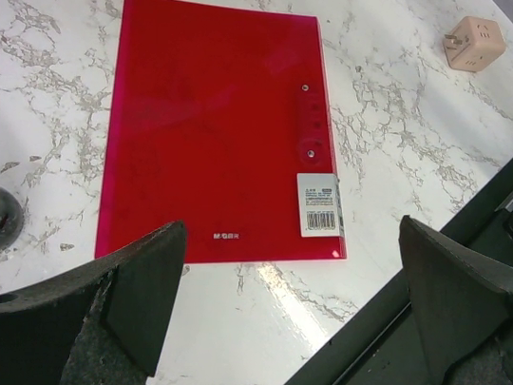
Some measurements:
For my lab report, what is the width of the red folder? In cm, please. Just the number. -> 23.7
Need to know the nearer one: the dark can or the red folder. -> dark can
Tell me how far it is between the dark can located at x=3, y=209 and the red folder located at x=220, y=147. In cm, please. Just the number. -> 19.4
